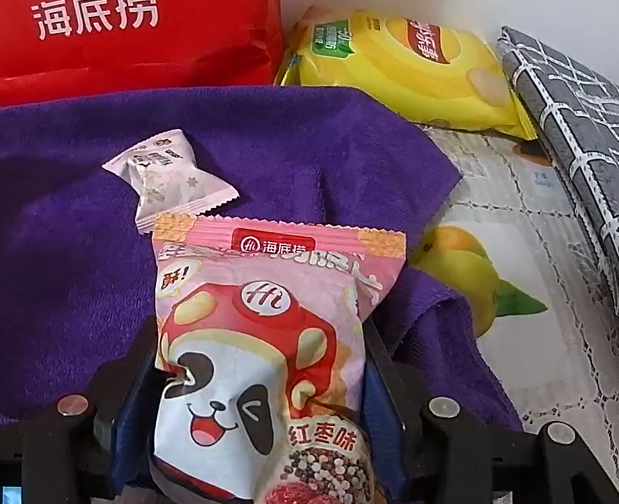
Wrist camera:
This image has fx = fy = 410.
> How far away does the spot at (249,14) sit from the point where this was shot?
The distance between the lens and the spot at (249,14) is 8.0 inches.
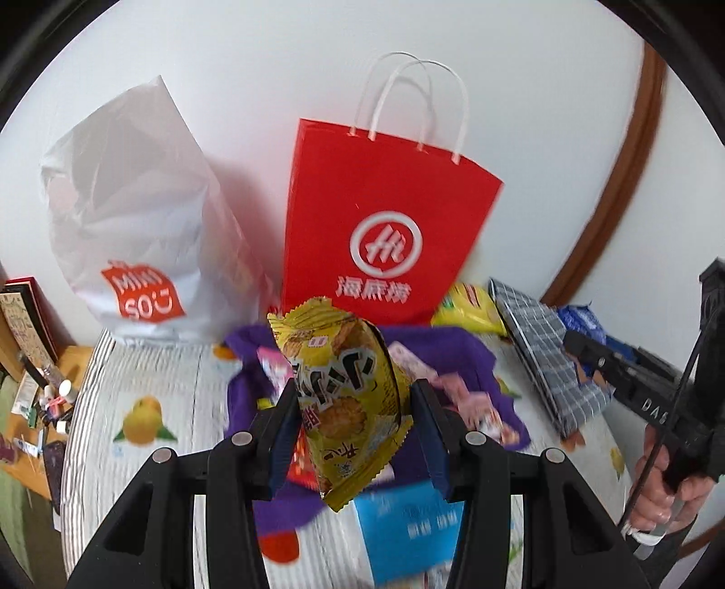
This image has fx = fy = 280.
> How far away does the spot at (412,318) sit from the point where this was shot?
The distance between the lens and the spot at (412,318) is 15.7 inches.
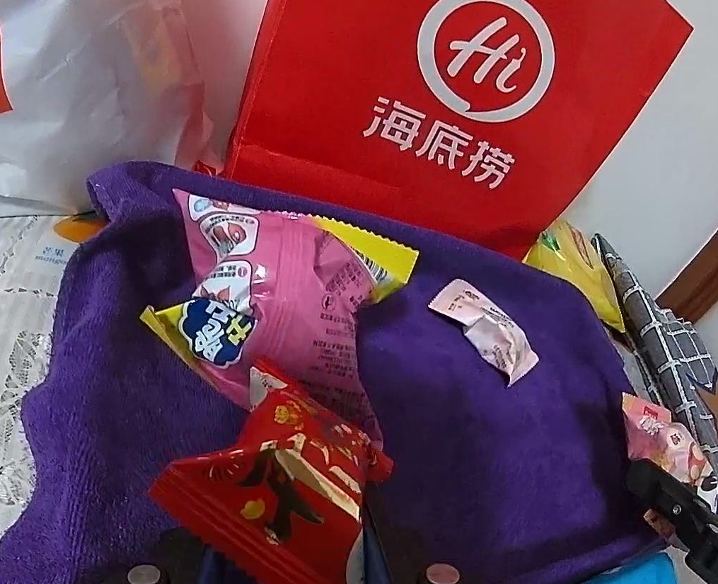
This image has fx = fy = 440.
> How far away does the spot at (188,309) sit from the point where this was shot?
The distance between the lens and the spot at (188,309) is 5.6 inches.
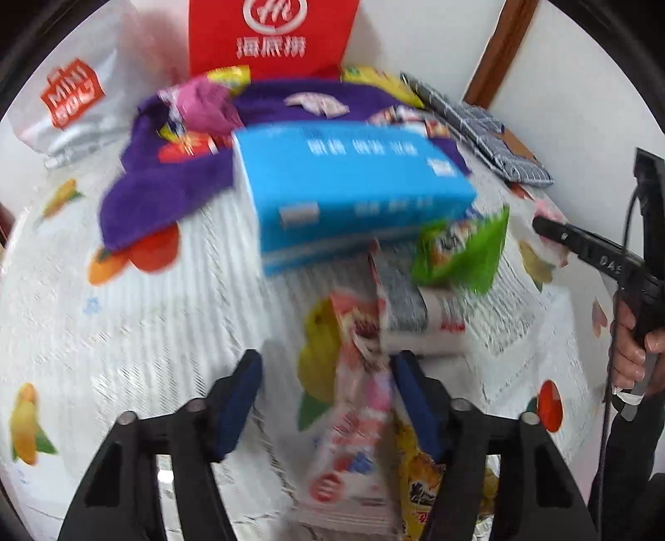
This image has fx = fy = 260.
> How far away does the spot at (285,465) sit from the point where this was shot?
The distance between the lens and the spot at (285,465) is 3.9 inches.
